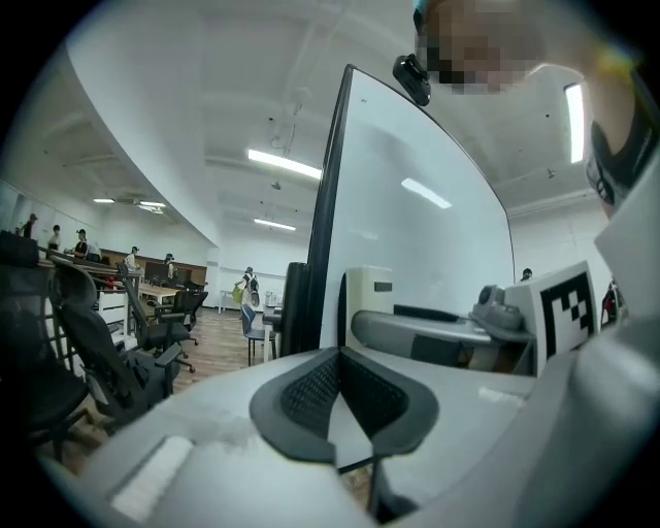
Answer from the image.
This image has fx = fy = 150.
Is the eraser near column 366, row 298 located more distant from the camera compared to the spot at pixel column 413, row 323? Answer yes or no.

Yes.

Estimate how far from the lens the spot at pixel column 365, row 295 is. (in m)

~0.129 m.

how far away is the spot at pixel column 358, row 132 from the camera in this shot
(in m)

~0.249 m.

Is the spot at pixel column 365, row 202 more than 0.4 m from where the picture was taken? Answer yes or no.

No.

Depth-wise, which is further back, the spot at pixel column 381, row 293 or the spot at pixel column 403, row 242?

The spot at pixel column 403, row 242.

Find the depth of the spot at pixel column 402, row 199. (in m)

~0.278 m.

